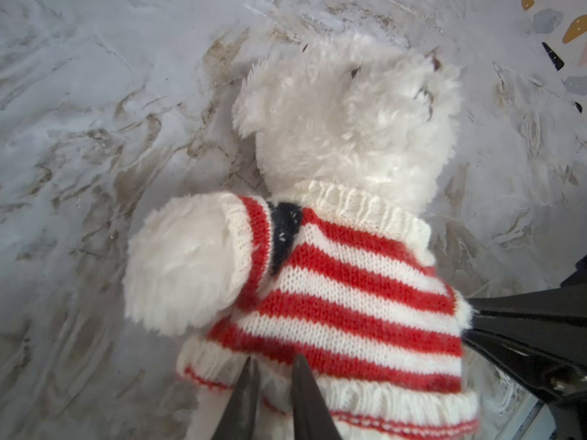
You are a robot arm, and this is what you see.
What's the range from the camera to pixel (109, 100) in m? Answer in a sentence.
That's 0.165 m.

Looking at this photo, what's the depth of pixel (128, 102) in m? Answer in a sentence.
I'd estimate 0.170 m.

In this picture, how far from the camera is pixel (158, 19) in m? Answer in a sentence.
I'd estimate 0.192 m.

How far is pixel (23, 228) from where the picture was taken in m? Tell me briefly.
Approximately 0.132 m.

